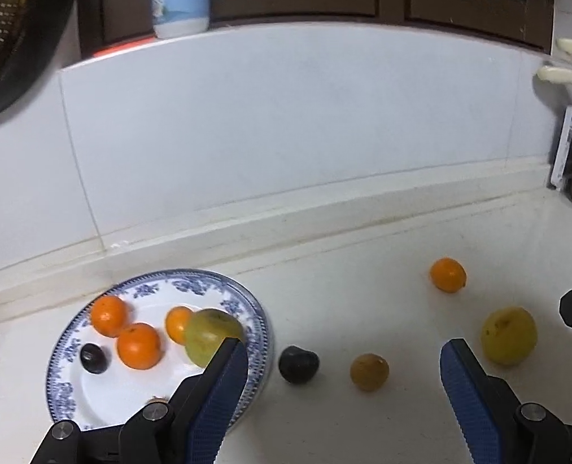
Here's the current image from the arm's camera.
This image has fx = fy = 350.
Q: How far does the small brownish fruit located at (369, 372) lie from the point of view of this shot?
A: Its depth is about 9.0 inches.
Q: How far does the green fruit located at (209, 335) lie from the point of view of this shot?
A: Its depth is about 9.6 inches.
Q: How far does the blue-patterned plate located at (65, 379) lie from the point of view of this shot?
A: Its depth is about 9.8 inches.
